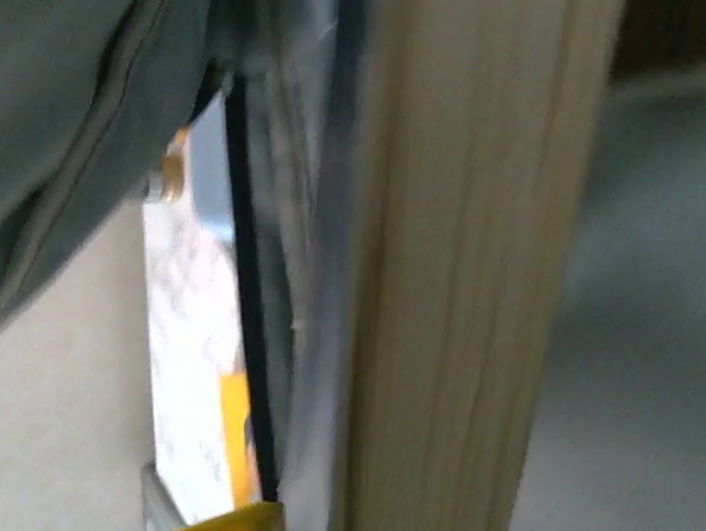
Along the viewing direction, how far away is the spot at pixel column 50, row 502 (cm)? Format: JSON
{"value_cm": 68.9}
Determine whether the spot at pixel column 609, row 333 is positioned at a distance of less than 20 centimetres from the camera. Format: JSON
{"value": true}
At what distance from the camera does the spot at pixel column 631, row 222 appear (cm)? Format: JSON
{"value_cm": 14.0}
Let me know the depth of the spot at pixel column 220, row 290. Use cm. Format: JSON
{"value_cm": 43.6}
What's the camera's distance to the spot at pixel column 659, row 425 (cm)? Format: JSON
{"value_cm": 14.0}
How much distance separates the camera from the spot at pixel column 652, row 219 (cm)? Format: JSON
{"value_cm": 13.7}
